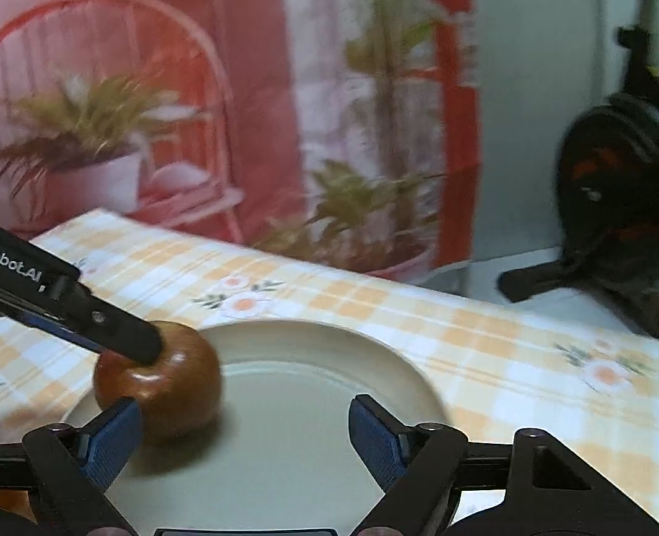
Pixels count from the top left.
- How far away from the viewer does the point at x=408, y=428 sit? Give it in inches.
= 4
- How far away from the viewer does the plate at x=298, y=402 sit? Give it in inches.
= 10
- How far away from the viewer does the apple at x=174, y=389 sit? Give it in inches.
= 8
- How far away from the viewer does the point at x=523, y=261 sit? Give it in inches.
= 54
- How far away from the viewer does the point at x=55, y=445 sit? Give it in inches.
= 3
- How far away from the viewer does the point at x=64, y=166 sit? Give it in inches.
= 22
